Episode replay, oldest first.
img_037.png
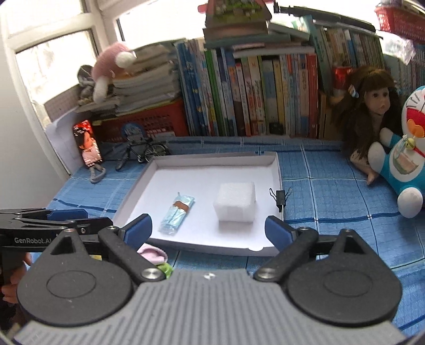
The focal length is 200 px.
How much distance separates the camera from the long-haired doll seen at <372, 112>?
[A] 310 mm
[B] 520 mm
A
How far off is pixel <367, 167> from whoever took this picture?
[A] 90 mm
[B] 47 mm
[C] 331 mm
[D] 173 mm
C
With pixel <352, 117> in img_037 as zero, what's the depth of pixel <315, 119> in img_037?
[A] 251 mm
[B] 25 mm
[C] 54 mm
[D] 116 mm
D
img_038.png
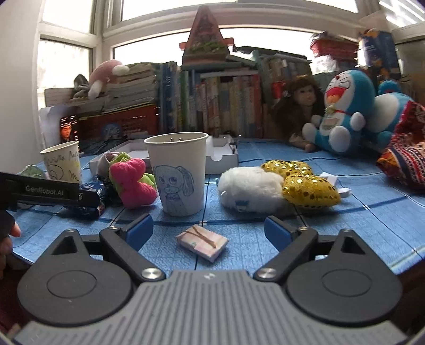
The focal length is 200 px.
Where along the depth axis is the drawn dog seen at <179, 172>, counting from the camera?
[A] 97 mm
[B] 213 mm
B
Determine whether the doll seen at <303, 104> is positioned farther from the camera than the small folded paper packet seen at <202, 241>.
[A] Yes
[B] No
A
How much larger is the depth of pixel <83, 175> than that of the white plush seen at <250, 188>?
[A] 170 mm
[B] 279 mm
A
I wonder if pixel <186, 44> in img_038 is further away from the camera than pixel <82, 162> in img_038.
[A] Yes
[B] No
A
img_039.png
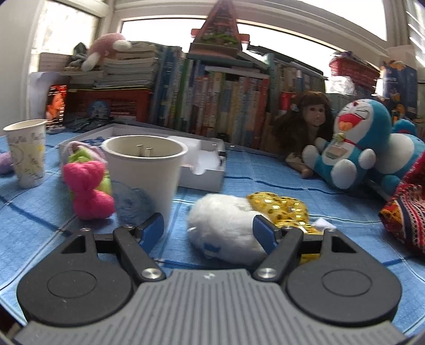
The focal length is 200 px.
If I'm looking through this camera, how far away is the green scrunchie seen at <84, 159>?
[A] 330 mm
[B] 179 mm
B
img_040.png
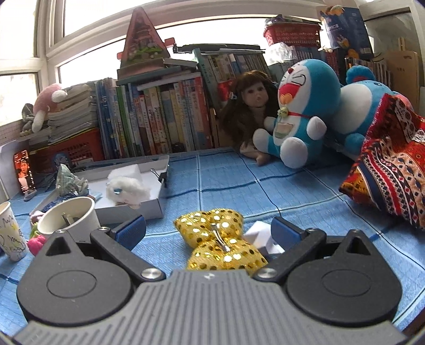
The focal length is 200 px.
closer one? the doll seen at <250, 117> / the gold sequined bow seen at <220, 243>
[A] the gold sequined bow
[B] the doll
A
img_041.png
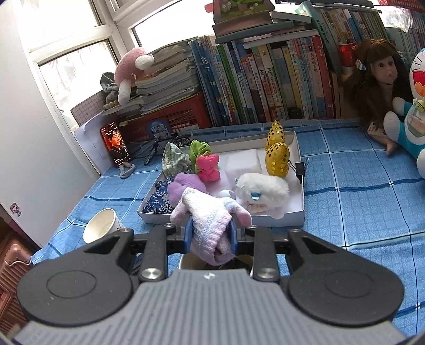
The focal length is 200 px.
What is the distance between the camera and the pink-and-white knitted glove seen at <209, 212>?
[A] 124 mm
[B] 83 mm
A
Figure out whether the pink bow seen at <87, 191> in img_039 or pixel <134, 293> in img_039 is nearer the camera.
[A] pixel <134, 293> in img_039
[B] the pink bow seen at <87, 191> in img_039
A
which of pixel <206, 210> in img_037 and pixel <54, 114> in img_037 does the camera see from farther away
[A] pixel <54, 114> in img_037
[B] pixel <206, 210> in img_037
A
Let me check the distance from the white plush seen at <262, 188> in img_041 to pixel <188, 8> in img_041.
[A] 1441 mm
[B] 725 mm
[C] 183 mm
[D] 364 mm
B
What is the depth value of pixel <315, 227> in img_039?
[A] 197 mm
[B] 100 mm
A
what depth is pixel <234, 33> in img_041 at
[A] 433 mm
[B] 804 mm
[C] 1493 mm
A
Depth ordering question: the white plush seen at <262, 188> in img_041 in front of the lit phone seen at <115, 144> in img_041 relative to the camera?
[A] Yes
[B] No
A
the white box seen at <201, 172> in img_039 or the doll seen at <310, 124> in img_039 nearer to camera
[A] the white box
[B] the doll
A
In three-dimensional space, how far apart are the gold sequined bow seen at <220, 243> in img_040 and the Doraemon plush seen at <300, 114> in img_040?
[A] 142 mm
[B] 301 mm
B
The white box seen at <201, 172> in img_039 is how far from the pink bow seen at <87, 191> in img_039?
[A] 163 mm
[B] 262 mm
A
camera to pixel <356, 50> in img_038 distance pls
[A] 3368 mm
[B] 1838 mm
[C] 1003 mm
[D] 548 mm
D
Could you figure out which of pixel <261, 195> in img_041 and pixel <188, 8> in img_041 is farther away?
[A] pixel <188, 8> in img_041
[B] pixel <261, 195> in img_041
A
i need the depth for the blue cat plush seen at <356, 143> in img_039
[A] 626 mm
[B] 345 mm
B
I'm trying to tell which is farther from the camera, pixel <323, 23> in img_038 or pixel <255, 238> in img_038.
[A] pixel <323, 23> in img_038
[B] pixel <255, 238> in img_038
A
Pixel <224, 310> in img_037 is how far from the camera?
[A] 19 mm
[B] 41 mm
B
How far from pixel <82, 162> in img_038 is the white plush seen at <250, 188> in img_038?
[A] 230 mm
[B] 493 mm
B
